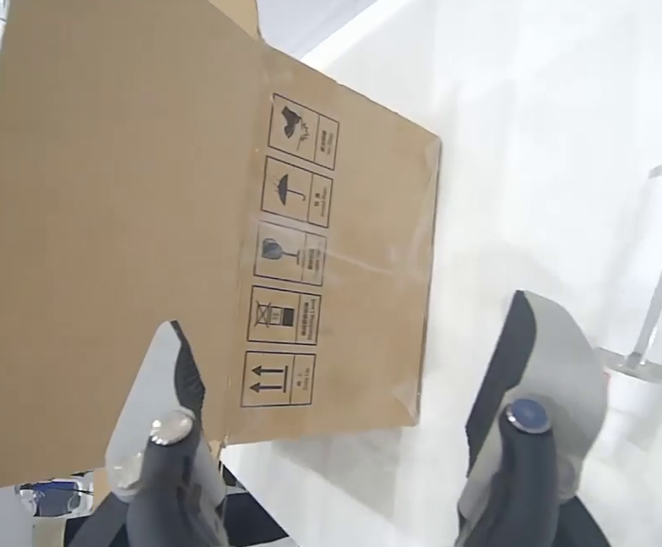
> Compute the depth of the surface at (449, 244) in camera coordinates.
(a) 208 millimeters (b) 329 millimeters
b
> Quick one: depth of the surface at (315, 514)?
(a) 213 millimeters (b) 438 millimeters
b
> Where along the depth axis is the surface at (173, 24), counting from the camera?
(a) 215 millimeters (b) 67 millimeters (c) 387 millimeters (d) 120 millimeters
a
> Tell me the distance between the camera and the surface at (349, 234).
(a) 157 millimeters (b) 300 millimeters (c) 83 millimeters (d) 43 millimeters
b
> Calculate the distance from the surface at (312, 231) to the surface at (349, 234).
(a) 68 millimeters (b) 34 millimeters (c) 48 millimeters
b
